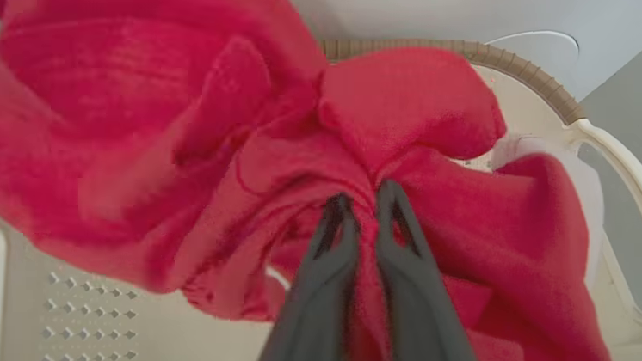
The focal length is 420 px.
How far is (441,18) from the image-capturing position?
244 mm

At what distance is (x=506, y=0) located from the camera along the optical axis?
0.233 m

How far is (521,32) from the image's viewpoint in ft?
0.874

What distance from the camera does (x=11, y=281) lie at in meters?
0.242

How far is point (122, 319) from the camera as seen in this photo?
278 millimetres

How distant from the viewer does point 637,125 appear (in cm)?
39.1
